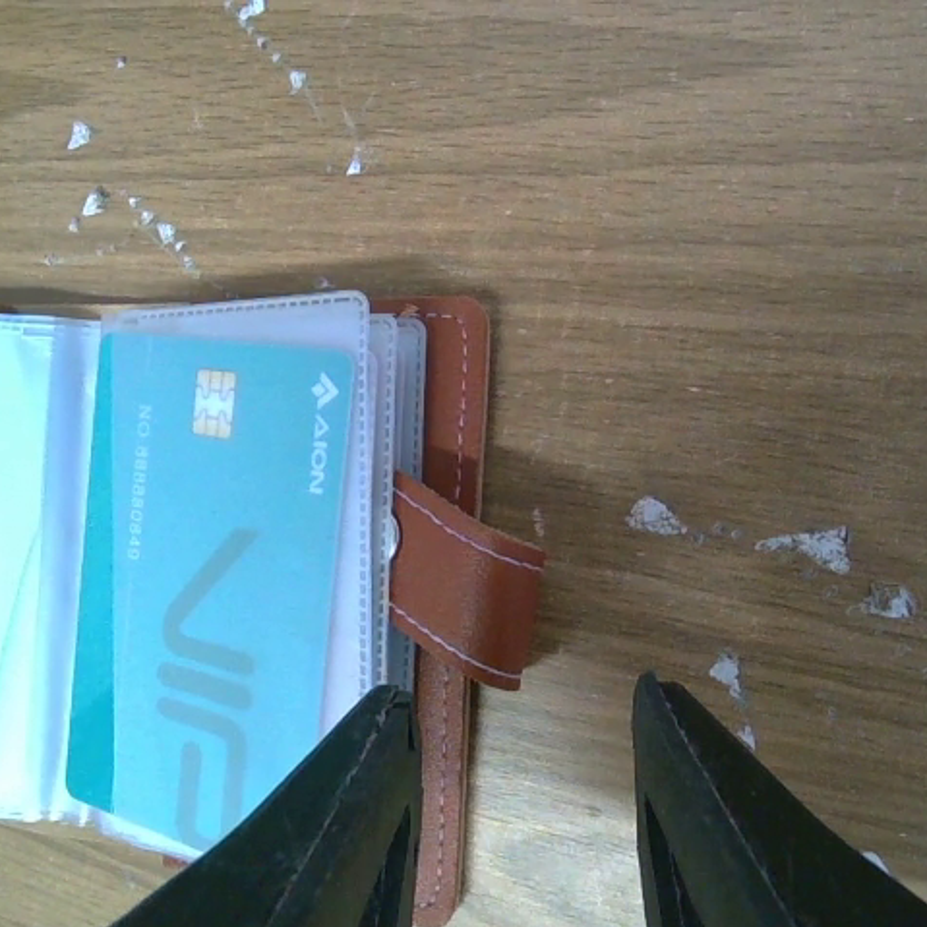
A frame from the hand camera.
Query: Moving sideways, through which edge could the teal credit card at (221, 436) leave the frame only after the longer trip: right or left?
(a) right
(b) left
Result: (a) right
Query: To approach the teal credit card at (221, 436) from its side facing away from the gripper, should you come in from the right or left, in the camera's view?
(a) left
(b) right
Result: (a) left
